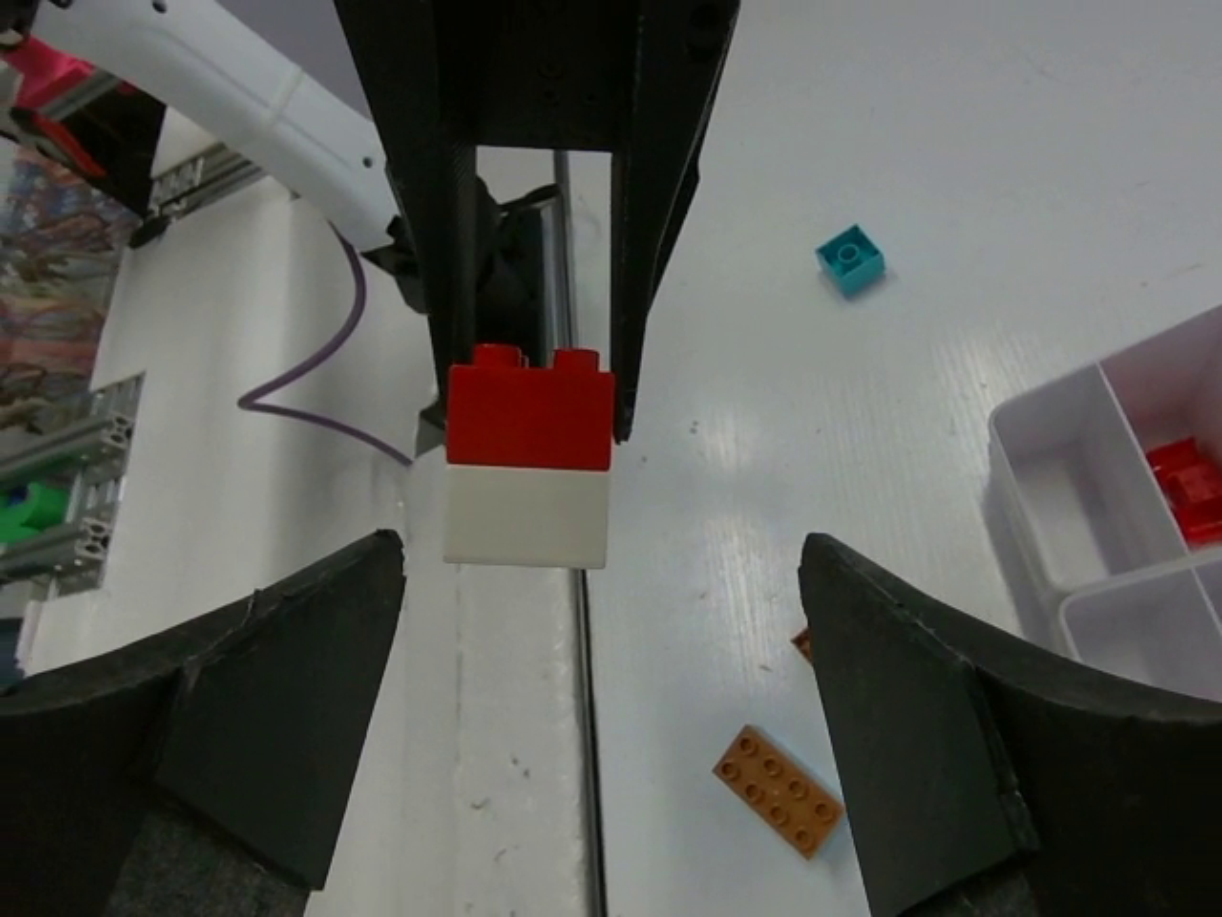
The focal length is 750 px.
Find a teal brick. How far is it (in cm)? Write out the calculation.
Pixel: (848, 258)
Edge pixels: (834, 237), (869, 287)
Size in the image = √((869 - 834)² + (287 - 237)²) = 61 px
True size ≈ 4.0 cm
Depth = focal length × true size / size in the image = 750 × 4.0 / 61 = 49.2 cm
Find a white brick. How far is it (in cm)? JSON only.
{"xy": [526, 516], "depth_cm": 14.5}
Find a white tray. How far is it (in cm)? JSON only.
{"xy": [1041, 407], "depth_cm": 36.3}
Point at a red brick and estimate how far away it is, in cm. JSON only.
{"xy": [529, 411], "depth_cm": 14.5}
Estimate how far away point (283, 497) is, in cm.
65.7
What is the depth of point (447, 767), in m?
0.495
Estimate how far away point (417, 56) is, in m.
0.129
